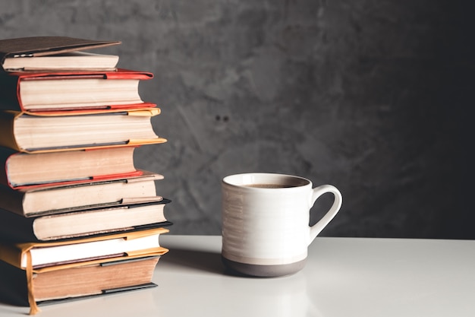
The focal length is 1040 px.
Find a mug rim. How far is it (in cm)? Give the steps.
Location: (265, 174)
Edge pixels: (221, 180), (311, 182)
Size in pixels = sqrt((311 - 221)**2 + (182 - 180)**2) = 90 px
Real size ~ 9.2 cm
Distance = focal length * real size / size in pixels = 1040 * 9.2 / 90 = 106.3 cm
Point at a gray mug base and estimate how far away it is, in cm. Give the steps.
Location: (263, 268)
Edge pixels: (224, 264), (303, 267)
Size in pixels = sqrt((303 - 224)**2 + (267 - 264)**2) = 79 px
Real size ~ 7.8 cm
Distance = focal length * real size / size in pixels = 1040 * 7.8 / 79 = 102.7 cm
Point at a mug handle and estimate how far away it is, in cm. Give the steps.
Location: (328, 213)
Edge pixels: (309, 244), (331, 185)
Size in pixels = sqrt((331 - 309)**2 + (244 - 185)**2) = 63 px
Real size ~ 6.4 cm
Distance = focal length * real size / size in pixels = 1040 * 6.4 / 63 = 105.7 cm
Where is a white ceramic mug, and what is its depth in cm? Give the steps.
Location: (270, 223)
Edge pixels: (223, 261), (329, 185)
Size in pixels = sqrt((329 - 223)**2 + (261 - 185)**2) = 130 px
Real size ~ 12.9 cm
Distance = focal length * real size / size in pixels = 1040 * 12.9 / 130 = 103.2 cm
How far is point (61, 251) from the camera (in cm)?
95.8
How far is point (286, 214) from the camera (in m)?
1.02
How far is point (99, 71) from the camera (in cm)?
97.0
